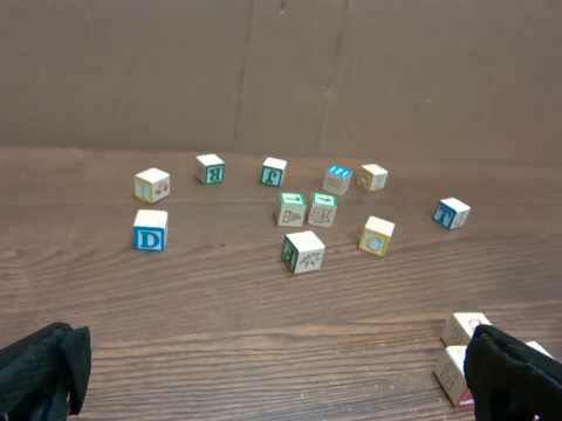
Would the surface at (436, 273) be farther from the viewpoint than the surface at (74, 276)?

yes

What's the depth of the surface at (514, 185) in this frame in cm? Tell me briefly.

Roughly 70.8 centimeters from the viewpoint.

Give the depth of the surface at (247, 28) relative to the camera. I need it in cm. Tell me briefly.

Roughly 54.7 centimeters.

